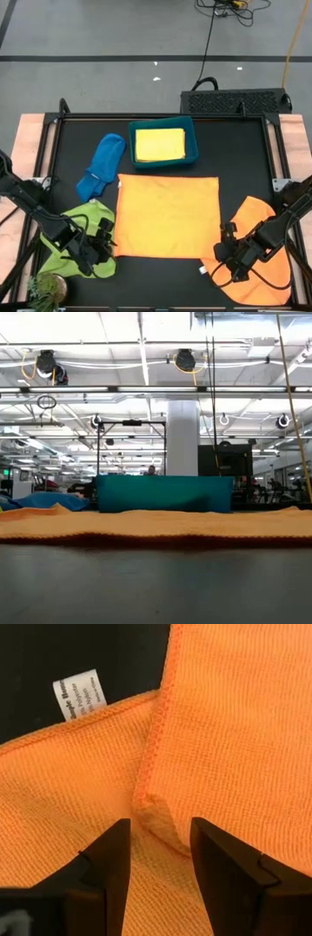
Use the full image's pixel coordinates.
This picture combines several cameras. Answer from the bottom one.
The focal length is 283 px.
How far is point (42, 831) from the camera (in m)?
0.119
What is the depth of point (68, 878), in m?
0.062
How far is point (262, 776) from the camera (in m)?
0.122
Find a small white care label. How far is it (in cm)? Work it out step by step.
Location: (76, 697)
Opposite edges: (58, 702), (101, 687)
Apparent size = √((101 − 58)² + (702 − 687)²) = 46 px
Physical size ≈ 2.1 cm
Depth = focal length × physical size ÷ apparent size = 283 × 2.1 ÷ 46 = 12.9 cm
